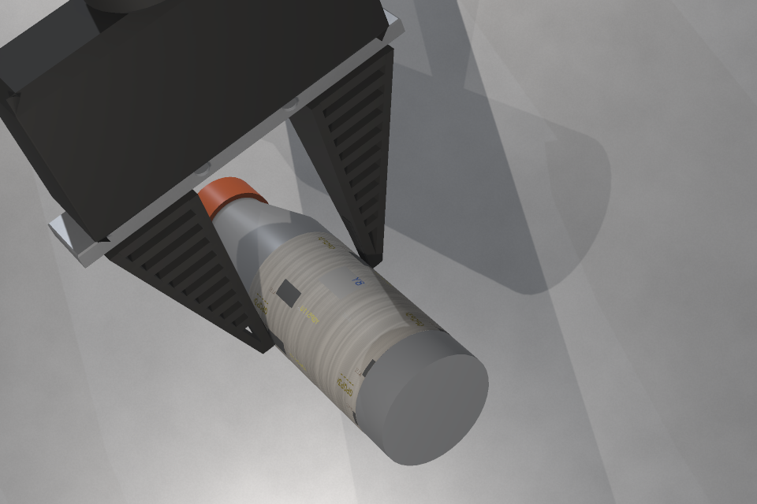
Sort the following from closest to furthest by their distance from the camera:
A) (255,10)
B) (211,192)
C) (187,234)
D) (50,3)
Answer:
(255,10) → (187,234) → (211,192) → (50,3)

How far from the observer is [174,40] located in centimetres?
44.7

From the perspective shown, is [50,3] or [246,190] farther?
[50,3]

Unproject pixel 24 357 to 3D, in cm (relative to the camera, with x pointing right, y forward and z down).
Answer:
(-17.2, 77.1, 5.1)

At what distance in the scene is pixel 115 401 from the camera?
768 millimetres

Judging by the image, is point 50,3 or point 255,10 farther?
point 50,3

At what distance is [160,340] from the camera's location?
77.2cm

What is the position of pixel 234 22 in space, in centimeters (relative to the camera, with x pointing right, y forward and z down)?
(-4.1, 45.7, -6.6)

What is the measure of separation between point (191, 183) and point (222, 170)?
0.992ft

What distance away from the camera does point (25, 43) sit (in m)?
0.444

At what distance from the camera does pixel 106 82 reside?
44.1cm

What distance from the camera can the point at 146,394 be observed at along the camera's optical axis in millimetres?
768

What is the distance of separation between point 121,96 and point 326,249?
12.4 cm

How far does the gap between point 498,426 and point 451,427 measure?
0.246 metres

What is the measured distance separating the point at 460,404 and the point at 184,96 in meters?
0.139

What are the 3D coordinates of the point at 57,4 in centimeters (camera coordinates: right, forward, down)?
(-16.1, 79.7, -12.4)

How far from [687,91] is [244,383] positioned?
261mm

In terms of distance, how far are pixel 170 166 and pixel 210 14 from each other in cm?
4.8

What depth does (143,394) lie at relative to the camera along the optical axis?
76.8 centimetres

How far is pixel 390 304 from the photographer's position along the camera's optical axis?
0.524 m

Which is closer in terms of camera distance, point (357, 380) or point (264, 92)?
point (264, 92)

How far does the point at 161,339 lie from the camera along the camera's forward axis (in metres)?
0.772

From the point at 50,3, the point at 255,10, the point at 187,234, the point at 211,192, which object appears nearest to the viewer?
the point at 255,10
